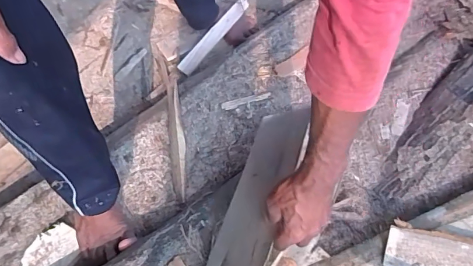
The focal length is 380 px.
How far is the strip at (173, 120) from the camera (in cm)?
82.9
